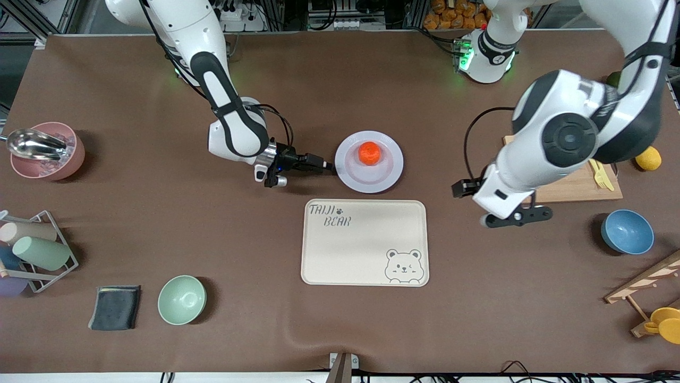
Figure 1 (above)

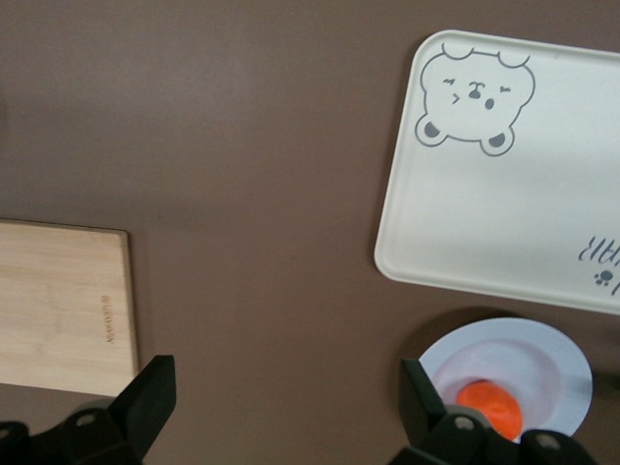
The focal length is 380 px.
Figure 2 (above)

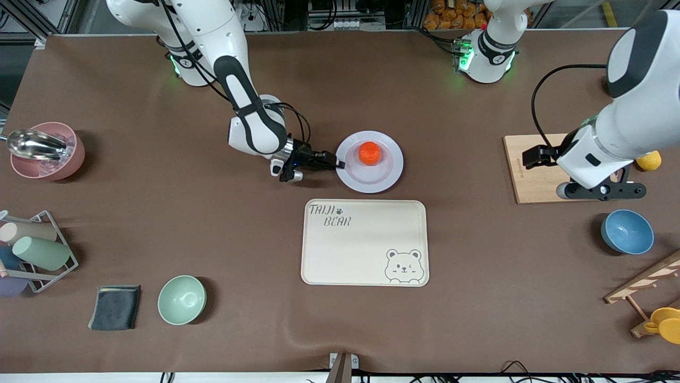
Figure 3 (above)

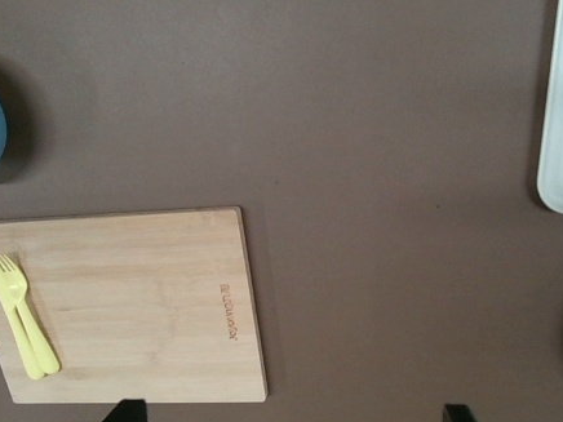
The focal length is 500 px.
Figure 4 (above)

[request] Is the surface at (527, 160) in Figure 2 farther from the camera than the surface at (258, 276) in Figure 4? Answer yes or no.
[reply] No
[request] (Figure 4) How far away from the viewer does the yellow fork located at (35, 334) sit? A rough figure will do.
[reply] Approx. 24 inches
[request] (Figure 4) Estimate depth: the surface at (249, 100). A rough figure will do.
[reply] Approx. 20 inches
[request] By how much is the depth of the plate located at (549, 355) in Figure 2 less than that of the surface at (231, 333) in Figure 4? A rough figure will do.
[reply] 5 inches
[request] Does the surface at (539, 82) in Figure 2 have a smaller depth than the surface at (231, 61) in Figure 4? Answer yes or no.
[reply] Yes
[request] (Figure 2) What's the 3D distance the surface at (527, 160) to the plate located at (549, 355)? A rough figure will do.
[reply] Approx. 9 inches
